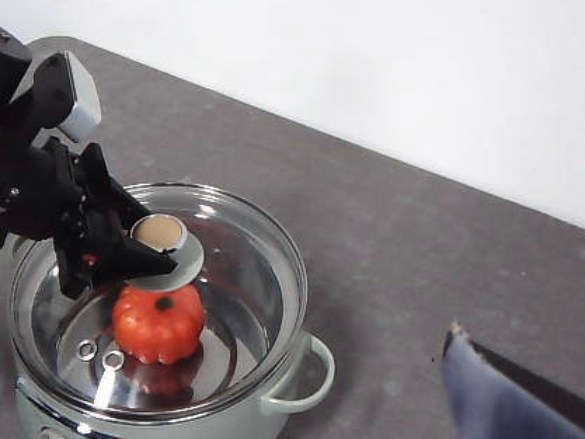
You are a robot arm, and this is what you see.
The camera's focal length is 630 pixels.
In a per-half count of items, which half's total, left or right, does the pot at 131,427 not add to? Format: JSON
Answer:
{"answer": "right"}
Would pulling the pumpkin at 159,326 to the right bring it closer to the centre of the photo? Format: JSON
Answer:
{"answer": "yes"}
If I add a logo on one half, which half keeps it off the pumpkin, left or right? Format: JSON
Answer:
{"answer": "right"}
